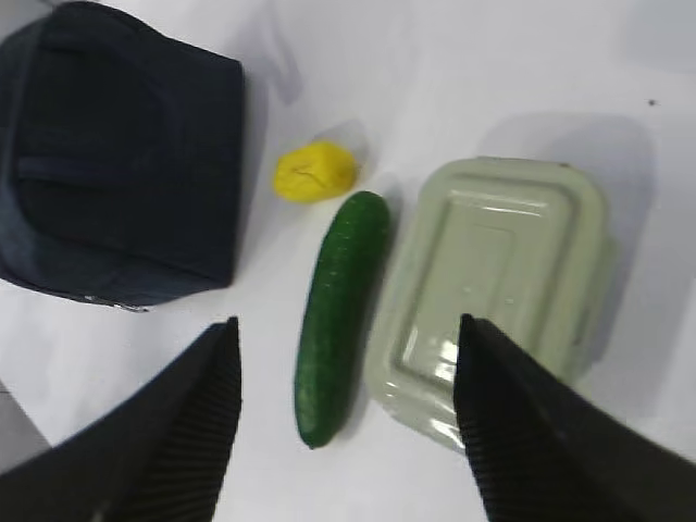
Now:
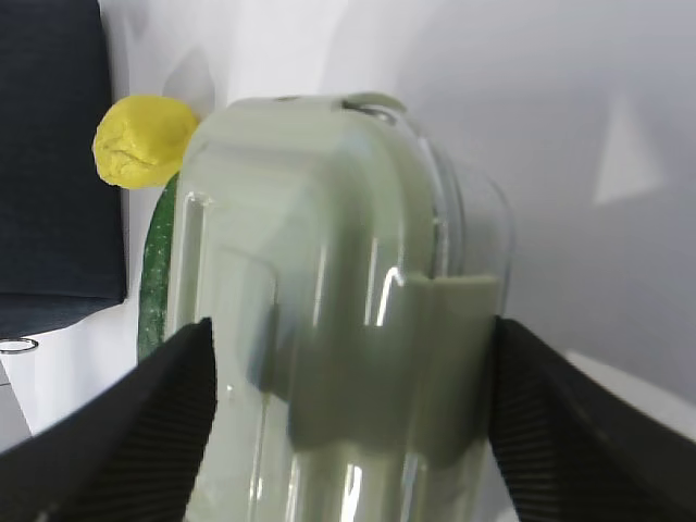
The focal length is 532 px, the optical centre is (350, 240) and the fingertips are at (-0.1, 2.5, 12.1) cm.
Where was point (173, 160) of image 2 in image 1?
[339, 186]
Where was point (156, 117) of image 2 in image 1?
[337, 158]
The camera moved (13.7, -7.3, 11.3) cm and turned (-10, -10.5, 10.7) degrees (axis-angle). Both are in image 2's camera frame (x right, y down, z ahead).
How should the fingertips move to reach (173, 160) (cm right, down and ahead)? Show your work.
In image 1: (339, 186)
Lens distortion: small
With the camera's turn undone = (339, 186) rotated by (10, 10.5, -10.7) degrees = (419, 82)
Shift in x = 419 − 173 = 246 px
Pixels from centre = 419 − 350 = 69 px
Depth = (focal length × move right − pixels from centre × move ahead) / shift = (532 × 13.7 − 69 × 11.3) / 246 = (7288.4 − 779.7) / 246 = 6508.7 / 246 = 26.5 cm
Right of the camera = (x − centre x) × depth / focal length = (173 − 350) × 26.5 / 532 = -8.8 cm
Down from the camera = (y − centre y) × depth / focal length = (160 − 240) × 26.5 / 532 = -4.0 cm
From the fingertips = (right, down, depth) − fingertips = (-8.8, -4.0, 26.5) − (-0.1, 2.5, 12.1) = (-8.7, -6.5, 14.4) cm
Between the fingers? no
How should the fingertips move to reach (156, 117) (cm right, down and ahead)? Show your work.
In image 1: (337, 158)
Lens distortion: small
With the camera's turn undone = (337, 158) rotated by (10, 10.5, -10.7) degrees = (411, 53)
Shift in x = 411 − 156 = 255 px
Pixels from centre = 411 − 350 = 61 px
Depth = (focal length × move right − pixels from centre × move ahead) / shift = (532 × 13.7 − 61 × 11.3) / 255 = (7288.4 − 689.3) / 255 = 6599.1 / 255 = 25.9 cm
Right of the camera = (x − centre x) × depth / focal length = (156 − 350) × 25.9 / 532 = -9.4 cm
Down from the camera = (y − centre y) × depth / focal length = (117 − 240) × 25.9 / 532 = -6.0 cm
From the fingertips = (right, down, depth) − fingertips = (-9.4, -6.0, 25.9) − (-0.1, 2.5, 12.1) = (-9.3, -8.5, 13.8) cm
Between the fingers? no
